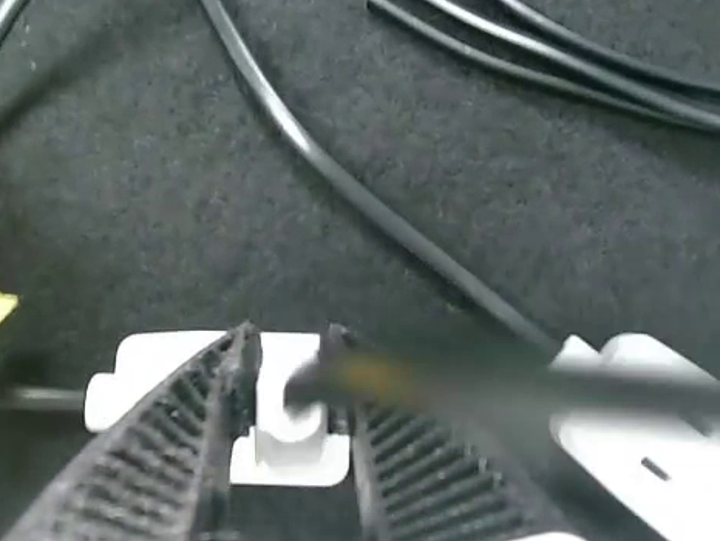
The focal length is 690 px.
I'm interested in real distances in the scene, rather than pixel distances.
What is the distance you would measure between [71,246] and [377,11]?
0.087 m

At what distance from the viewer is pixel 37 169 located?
0.522 ft

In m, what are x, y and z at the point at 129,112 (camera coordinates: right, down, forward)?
(-0.052, -0.036, 0.159)

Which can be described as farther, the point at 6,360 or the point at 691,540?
the point at 6,360

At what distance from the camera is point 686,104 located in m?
0.153

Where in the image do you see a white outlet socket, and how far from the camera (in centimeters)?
(700,442), 12.7 centimeters

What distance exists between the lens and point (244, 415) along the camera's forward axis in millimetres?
115

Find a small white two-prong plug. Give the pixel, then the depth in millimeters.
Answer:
(281,413), 119 millimeters

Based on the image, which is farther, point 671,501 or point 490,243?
point 490,243

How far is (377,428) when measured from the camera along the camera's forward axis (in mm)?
106

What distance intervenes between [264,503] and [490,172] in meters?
0.087

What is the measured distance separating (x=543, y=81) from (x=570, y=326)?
0.180 feet

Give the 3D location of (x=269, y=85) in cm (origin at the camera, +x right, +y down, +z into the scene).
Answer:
(-2.0, -4.1, 15.6)

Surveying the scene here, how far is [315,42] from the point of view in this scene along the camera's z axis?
15.8 cm

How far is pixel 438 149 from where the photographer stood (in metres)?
0.155

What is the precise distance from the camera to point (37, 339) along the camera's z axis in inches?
6.15

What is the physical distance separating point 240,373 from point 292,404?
0.011 metres

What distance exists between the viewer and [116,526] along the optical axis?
0.277 feet
